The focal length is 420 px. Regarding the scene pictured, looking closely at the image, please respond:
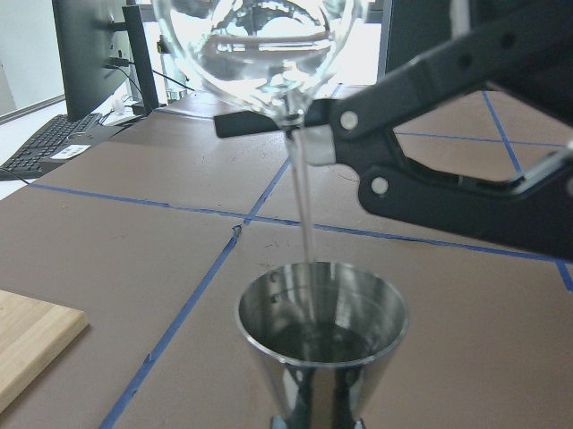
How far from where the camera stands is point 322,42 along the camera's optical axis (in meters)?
0.160

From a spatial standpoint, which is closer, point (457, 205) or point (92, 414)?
point (457, 205)

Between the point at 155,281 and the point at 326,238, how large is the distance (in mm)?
220

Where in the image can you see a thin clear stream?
[304, 206]

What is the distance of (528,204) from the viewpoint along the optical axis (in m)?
0.138

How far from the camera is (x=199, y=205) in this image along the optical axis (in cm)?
63.0

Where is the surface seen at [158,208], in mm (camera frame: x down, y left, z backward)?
(-12, 192, -624)

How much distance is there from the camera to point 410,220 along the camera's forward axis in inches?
6.28

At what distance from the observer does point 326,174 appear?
0.714m

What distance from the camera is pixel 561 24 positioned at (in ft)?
0.383

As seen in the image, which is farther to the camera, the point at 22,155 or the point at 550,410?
the point at 22,155

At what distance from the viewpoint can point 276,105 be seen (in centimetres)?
16.6

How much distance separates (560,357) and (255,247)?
13.42 inches

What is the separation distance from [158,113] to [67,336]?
730 mm

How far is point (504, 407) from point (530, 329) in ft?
0.339

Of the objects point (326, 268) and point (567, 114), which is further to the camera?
point (326, 268)

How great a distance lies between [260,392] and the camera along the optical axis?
1.159 feet

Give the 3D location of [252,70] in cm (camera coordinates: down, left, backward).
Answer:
(-5.8, 1.3, -16.4)
